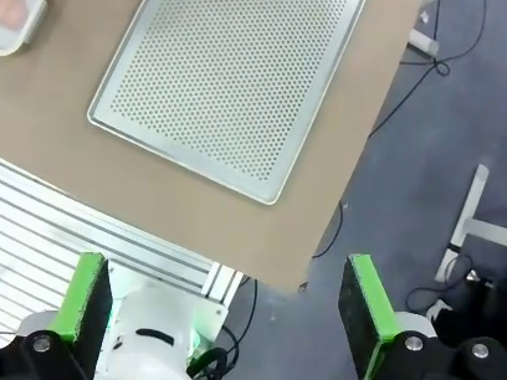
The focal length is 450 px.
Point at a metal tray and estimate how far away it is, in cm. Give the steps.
Pixel: (218, 76)
Edge pixels: (142, 3), (325, 90)
Size in the image = sqrt((325 - 142)^2 + (90 - 3)^2) = 203 px
Actual size: about 30.7 cm
Depth = focal length * actual size / size in the image = 450 * 30.7 / 203 = 68.1 cm
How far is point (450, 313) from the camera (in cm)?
160.7
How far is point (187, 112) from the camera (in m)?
0.655
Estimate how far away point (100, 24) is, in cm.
64.1
